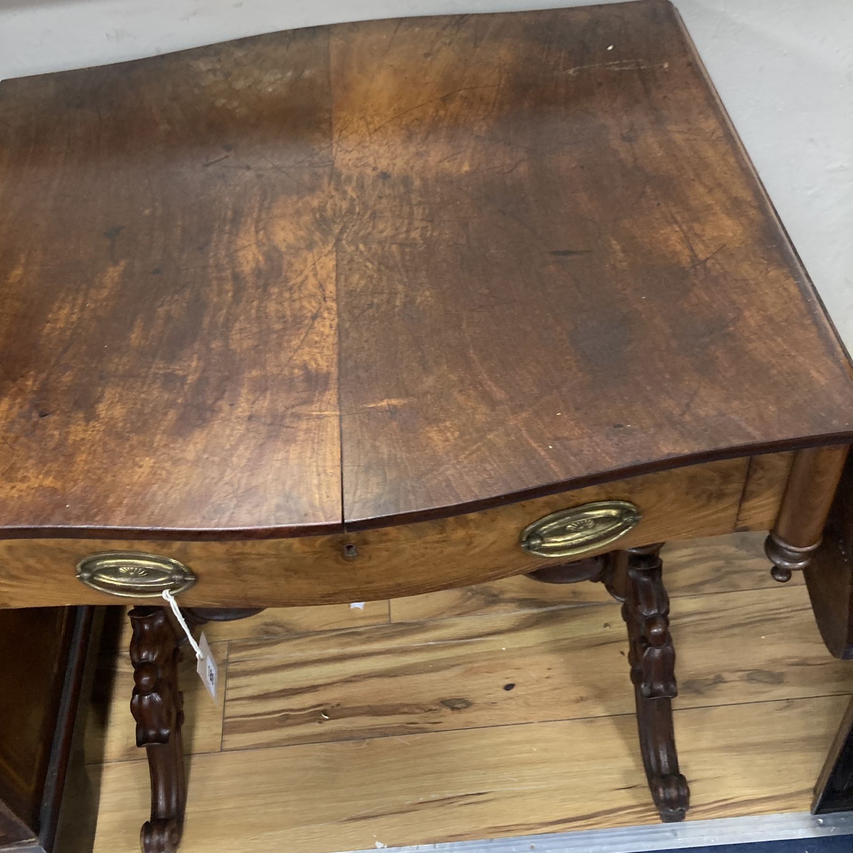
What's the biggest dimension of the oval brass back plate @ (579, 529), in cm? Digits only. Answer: 9.1
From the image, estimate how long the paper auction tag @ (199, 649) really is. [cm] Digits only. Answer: 10.0
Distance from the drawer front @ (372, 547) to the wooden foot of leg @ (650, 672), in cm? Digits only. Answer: 53.2
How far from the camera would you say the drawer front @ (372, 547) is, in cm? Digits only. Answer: 94.4
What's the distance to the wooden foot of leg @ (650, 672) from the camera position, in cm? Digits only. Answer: 135.5
